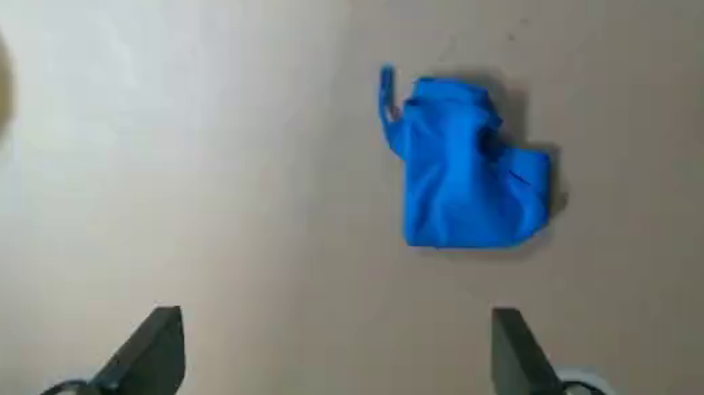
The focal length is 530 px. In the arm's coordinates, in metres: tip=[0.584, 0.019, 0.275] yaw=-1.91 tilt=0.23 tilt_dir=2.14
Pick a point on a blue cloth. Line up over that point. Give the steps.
Blue cloth: pixel (456, 175)
Spot straight below the gripper: (408, 103)
Offset right in the image ≈ 0.039 m
Offset up in the image ≈ -0.052 m
Image right, in the arm's axes = (cos(yaw), sin(yaw)) = (cos(-1.91), sin(-1.91)) = (-0.333, -0.943)
Image up, in the arm's axes = (-sin(yaw), cos(yaw)) = (0.943, -0.333)
Move = offset right × image right + offset up × image up = 0.039 × (-0.333, -0.943) + (-0.052) × (0.943, -0.333) = (-0.062, -0.019) m
Goal = tip + move = (0.584, 0.019) + (-0.062, -0.019) = (0.522, 0.000) m
Length of the move = √((-0.062)² + (-0.019)²) = 0.065 m
Lined up before moving (within 0.02 m)? 0.065 ≥ 0.02, so no
